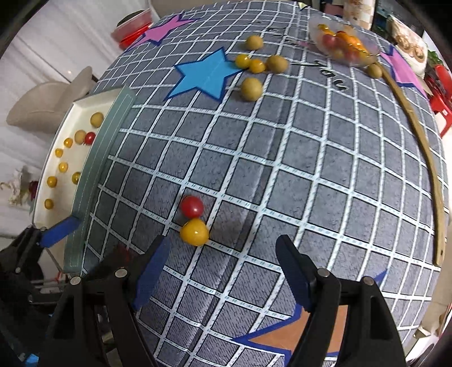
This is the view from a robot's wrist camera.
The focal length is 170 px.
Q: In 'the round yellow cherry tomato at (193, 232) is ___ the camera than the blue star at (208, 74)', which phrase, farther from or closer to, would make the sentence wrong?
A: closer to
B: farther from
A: B
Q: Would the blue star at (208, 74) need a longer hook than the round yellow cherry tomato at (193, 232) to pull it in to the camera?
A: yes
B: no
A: A
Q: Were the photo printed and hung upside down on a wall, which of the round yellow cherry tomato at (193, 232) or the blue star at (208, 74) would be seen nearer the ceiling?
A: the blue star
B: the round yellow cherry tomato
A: B
